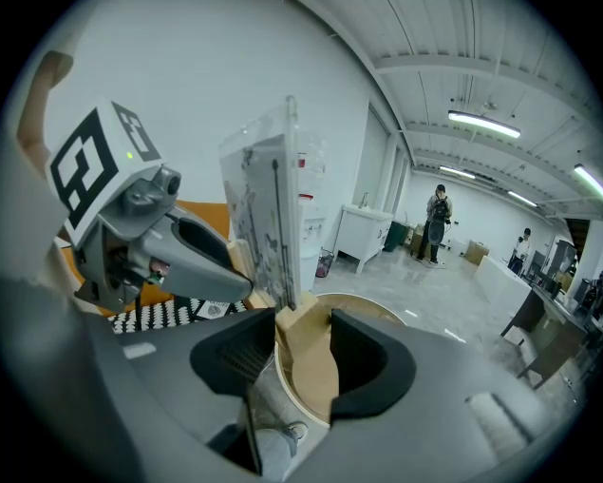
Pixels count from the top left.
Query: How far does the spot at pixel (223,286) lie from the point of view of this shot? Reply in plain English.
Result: Roughly 4.2 inches.
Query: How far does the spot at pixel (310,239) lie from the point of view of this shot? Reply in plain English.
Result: Roughly 41.4 inches.
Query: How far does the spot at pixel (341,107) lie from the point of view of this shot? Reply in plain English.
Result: Roughly 45.1 inches.
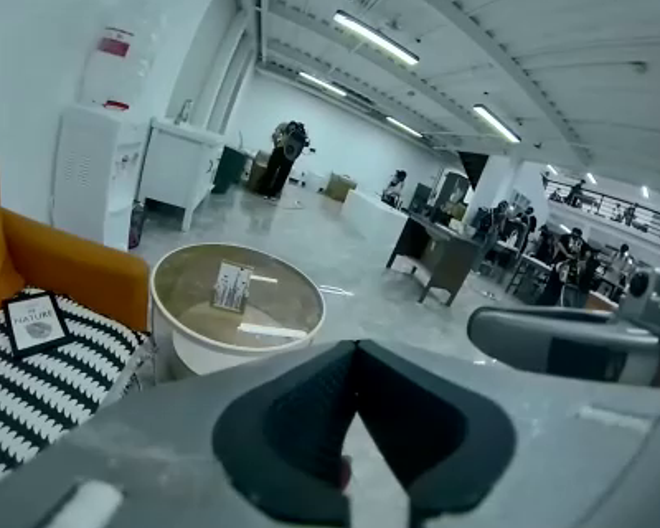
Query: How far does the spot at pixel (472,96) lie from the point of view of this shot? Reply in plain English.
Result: Roughly 114.9 inches.
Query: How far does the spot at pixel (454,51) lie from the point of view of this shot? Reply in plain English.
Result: Roughly 81.6 inches.
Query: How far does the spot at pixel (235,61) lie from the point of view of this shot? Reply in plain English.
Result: Roughly 134.2 inches.
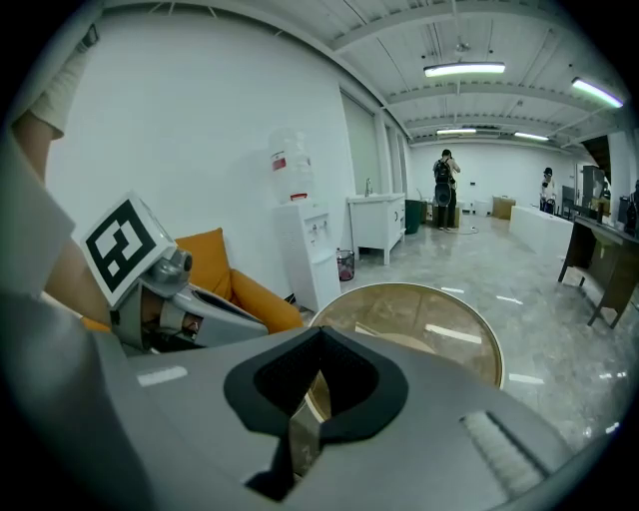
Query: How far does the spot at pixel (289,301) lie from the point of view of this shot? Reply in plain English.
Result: Roughly 48.2 inches.
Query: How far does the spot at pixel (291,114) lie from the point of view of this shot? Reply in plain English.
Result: Roughly 38.7 inches.
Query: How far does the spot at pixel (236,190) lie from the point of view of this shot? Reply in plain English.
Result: Roughly 31.9 inches.
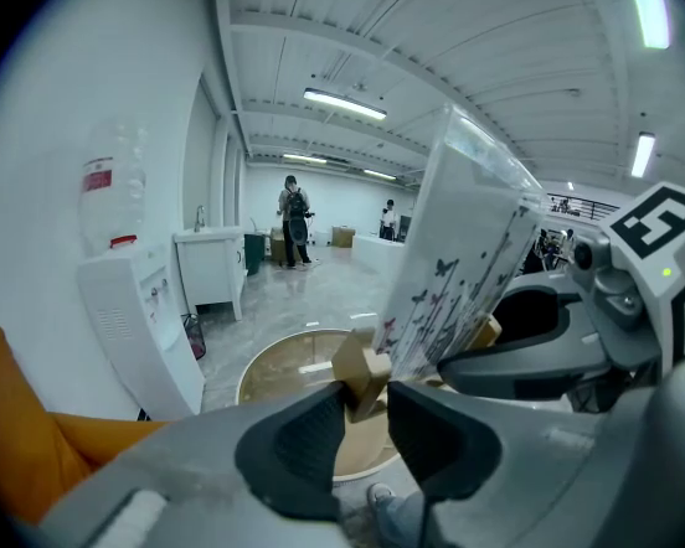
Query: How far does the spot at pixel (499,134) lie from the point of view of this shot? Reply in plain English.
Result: Roughly 72.5 inches.
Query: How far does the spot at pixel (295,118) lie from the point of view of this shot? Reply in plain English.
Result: Roughly 110.8 inches.
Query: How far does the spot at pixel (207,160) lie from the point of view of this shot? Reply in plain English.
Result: Roughly 92.2 inches.
